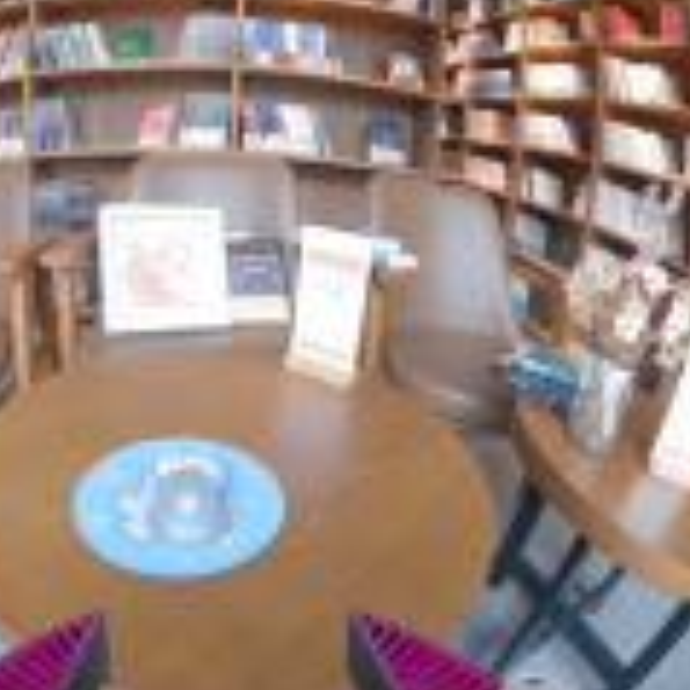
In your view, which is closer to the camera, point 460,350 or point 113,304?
point 113,304

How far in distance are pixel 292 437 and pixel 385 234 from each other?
889mm

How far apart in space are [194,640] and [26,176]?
125.7cm

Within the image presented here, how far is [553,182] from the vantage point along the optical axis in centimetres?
287.2

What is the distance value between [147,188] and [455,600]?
1.173m

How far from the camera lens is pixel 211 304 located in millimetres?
1128

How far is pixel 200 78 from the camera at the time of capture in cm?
199.3

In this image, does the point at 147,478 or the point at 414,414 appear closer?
the point at 147,478

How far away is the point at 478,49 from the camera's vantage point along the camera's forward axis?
329.6 cm

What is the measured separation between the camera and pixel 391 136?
218.8 cm

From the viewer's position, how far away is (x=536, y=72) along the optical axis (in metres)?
2.646

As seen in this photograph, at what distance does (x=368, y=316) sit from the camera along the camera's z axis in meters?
1.105

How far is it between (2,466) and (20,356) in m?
0.610

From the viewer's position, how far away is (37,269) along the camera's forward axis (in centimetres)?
115.6

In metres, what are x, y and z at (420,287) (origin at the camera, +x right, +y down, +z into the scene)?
(0.211, -0.162, 1.393)

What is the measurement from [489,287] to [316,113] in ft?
3.596

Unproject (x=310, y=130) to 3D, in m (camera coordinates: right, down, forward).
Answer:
(-0.105, -0.913, 2.021)

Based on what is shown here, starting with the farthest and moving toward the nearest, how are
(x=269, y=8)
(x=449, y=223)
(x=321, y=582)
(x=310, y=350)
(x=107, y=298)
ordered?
1. (x=269, y=8)
2. (x=449, y=223)
3. (x=107, y=298)
4. (x=310, y=350)
5. (x=321, y=582)

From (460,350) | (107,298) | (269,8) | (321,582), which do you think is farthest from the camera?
(269,8)

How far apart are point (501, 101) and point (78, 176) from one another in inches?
109.31

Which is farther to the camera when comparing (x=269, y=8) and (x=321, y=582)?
(x=269, y=8)

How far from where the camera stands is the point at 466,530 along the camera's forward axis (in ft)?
1.592

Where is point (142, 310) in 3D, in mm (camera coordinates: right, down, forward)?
(-434, -85, 1041)
